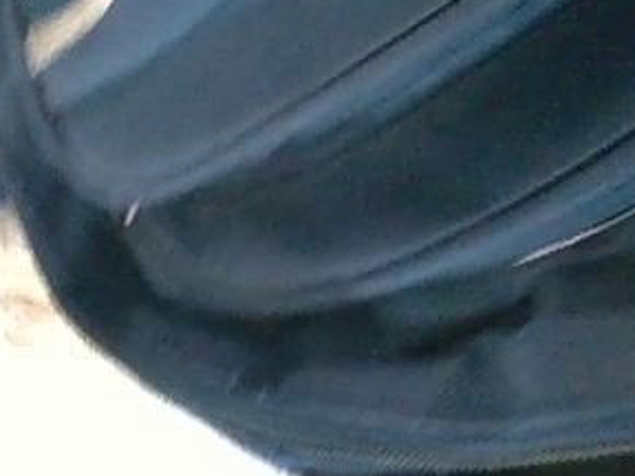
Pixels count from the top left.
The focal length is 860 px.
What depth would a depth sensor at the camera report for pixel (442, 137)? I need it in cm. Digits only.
15
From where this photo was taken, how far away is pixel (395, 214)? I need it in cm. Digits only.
16
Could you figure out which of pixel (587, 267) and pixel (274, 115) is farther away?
pixel (274, 115)
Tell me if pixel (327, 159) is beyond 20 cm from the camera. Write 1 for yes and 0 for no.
0
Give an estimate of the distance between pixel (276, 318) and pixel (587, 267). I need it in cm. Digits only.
6
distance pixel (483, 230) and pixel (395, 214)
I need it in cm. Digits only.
2
